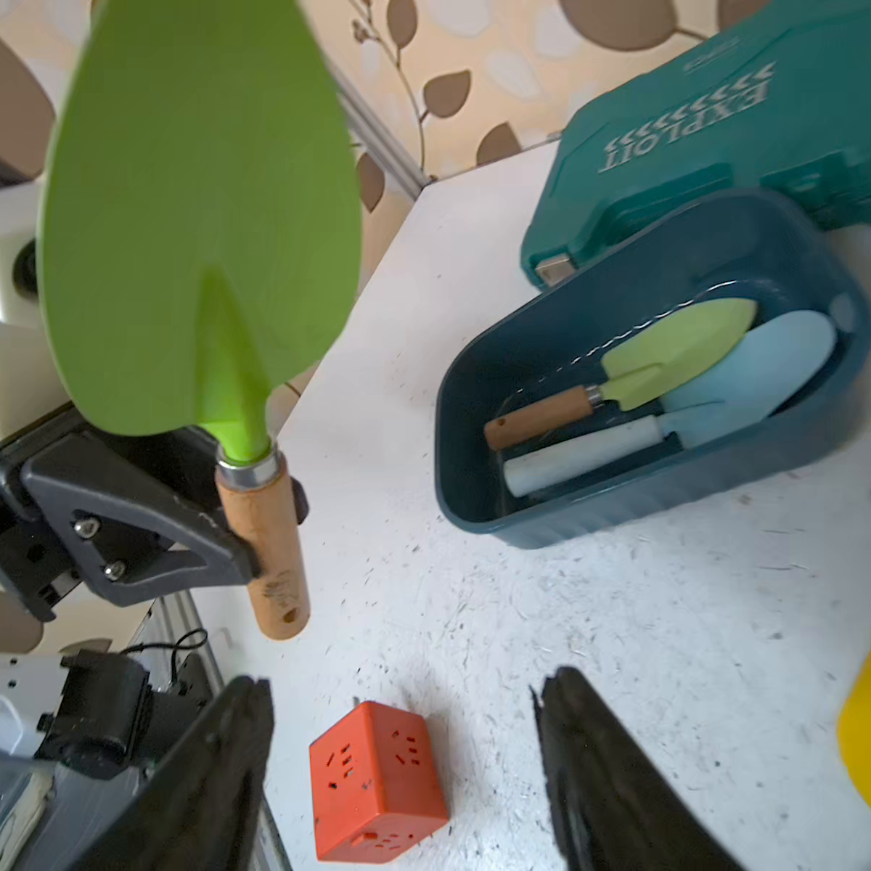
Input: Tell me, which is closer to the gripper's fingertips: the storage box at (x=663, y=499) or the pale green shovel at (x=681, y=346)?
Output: The storage box.
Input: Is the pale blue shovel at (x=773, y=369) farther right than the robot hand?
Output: Yes.
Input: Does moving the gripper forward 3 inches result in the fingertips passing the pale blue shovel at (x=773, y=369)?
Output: No.
